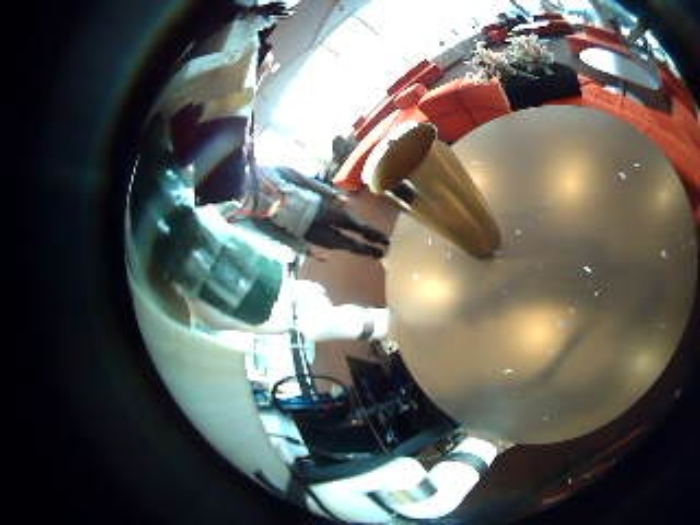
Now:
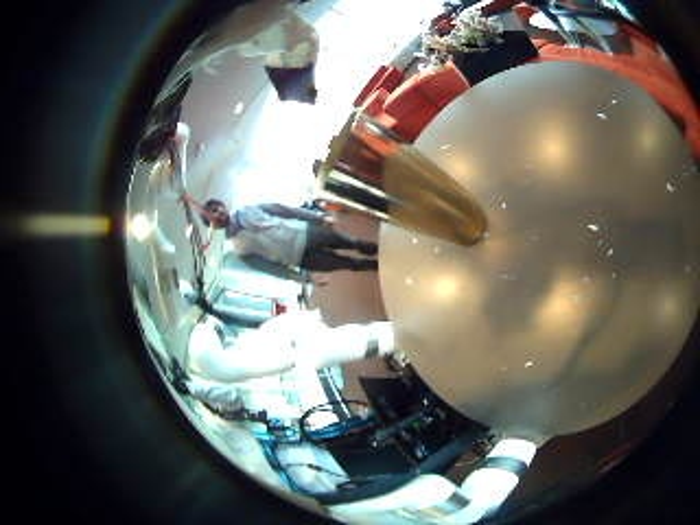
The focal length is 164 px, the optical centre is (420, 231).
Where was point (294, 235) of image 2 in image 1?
[305, 206]
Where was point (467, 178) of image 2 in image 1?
[490, 198]
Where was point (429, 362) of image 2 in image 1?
[420, 355]
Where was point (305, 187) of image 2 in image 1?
[321, 159]
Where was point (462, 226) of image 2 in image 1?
[477, 239]
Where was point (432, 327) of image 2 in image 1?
[428, 323]
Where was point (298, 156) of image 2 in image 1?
[320, 128]
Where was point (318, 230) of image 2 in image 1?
[329, 207]
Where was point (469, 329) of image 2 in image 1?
[462, 331]
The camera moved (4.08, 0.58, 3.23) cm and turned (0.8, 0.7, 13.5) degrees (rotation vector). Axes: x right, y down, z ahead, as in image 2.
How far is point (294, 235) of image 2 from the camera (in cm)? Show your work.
In image 1: (305, 206)
Lens distortion: too large to triangulate
Depth ≈ 92.8 cm
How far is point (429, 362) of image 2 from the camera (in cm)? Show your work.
In image 1: (420, 355)
Lens distortion: too large to triangulate
Depth ≈ 31.0 cm
